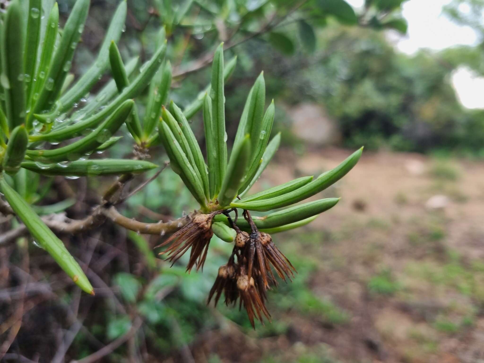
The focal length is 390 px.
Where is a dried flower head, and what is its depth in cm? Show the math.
Pixel: (192, 240)
Opposite edges: (172, 264), (215, 212)
Apparent size = √((215 − 172)² + (264 − 212)²) = 67 px
Real size ≈ 3.2 cm
Distance = focal length × real size / apparent size = 390 × 3.2 / 67 = 18.6 cm
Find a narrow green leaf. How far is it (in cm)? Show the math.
Pixel: (218, 115)
Opposite edges: (217, 194), (218, 46)
Apparent size = √((218 − 217)² + (194 − 46)²) = 148 px
Real size ≈ 7.0 cm
Distance = focal length × real size / apparent size = 390 × 7.0 / 148 = 18.4 cm
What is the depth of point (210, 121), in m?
0.192
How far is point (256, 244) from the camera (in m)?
0.178
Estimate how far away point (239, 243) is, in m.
0.175
